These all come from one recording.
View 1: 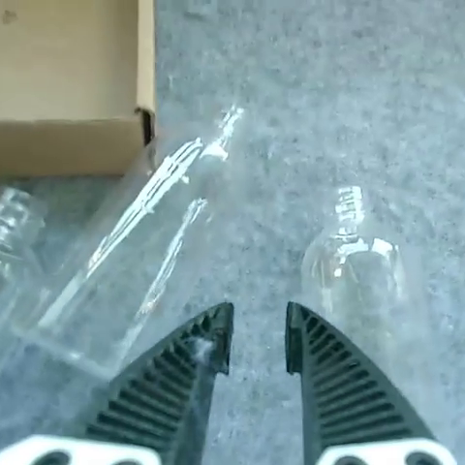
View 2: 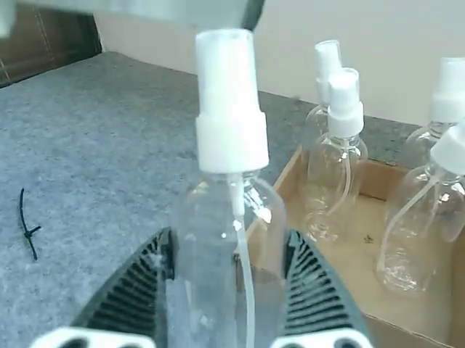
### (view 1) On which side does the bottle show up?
left

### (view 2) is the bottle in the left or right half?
right

